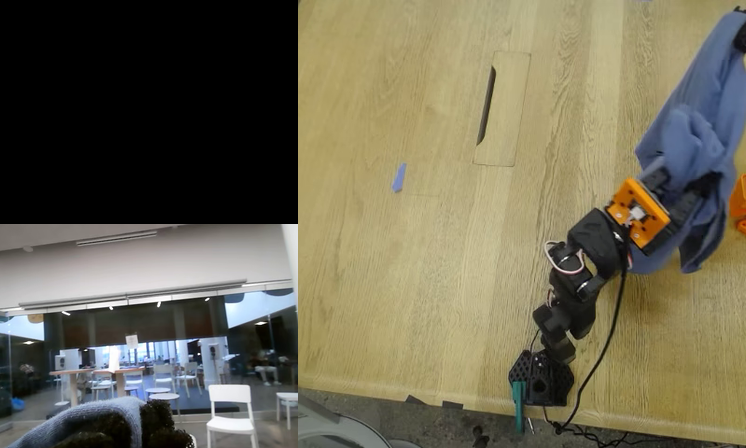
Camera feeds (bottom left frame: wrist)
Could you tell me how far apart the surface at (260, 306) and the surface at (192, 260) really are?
About 1.20 meters apart.
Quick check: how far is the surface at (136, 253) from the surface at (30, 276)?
Roughly 1.72 meters.
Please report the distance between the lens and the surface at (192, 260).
Maybe 3.03 meters.
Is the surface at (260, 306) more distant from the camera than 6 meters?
No.
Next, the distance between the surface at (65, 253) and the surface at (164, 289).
Looks like 1.66 meters.
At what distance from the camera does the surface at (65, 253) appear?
Roughly 3.04 meters from the viewpoint.
